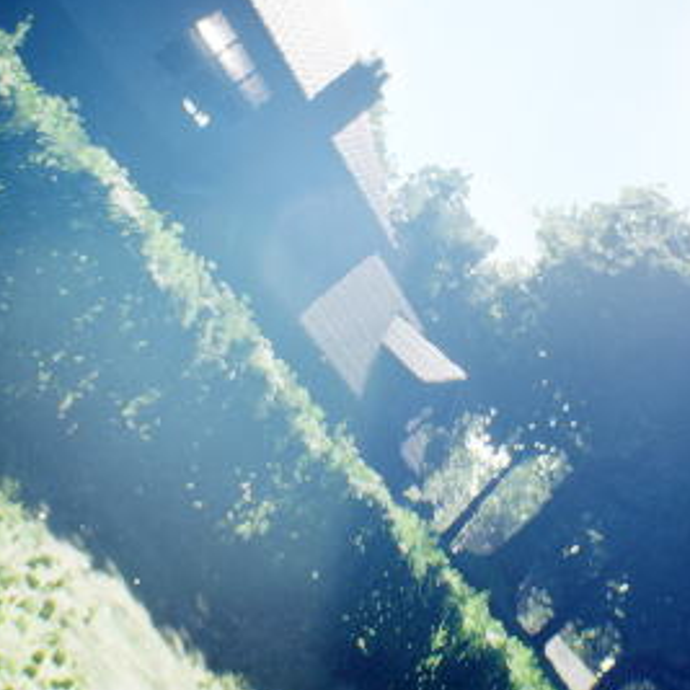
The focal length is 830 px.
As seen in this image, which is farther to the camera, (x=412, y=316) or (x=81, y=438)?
(x=412, y=316)

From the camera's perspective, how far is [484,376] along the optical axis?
6025cm

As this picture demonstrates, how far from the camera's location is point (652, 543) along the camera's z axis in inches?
2297

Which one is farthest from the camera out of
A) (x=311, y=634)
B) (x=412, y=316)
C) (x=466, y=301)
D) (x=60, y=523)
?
(x=466, y=301)

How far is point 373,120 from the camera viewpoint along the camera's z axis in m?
67.9

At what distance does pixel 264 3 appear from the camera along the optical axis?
60.8 ft

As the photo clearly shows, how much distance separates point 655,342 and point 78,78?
37891mm

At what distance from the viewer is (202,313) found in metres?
10.9

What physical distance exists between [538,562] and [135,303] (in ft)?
227

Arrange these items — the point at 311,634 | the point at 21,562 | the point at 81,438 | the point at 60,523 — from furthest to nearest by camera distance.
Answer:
the point at 311,634 > the point at 81,438 > the point at 60,523 > the point at 21,562

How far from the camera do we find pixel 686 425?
46070 mm

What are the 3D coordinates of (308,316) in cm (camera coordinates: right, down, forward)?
(-97, -101, 2486)

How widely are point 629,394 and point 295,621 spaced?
40.1 m

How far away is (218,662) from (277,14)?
14356mm

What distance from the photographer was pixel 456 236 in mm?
74371

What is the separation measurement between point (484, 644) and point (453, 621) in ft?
6.96

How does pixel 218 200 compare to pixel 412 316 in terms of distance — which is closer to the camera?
pixel 218 200

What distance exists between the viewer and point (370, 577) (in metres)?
15.0

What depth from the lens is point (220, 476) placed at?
1200cm

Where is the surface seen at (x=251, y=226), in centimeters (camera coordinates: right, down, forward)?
(-237, -323, 2183)

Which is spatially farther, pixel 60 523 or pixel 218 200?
pixel 218 200

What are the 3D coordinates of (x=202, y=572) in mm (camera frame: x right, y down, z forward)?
(-1804, 2857, 12127)

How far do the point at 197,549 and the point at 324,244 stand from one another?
48.1 feet
